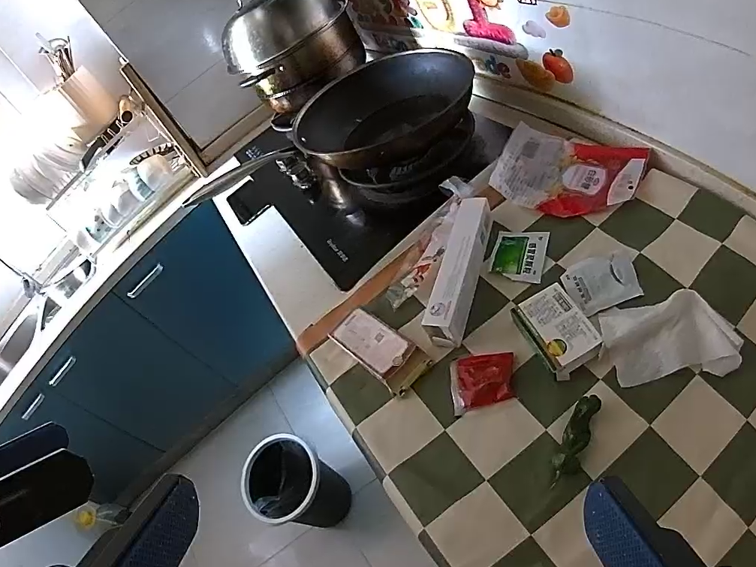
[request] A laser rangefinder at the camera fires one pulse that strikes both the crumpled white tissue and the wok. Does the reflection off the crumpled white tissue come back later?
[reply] No
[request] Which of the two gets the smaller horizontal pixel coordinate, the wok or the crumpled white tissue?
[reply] The wok
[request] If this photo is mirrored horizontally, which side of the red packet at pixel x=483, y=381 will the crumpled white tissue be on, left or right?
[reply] Left
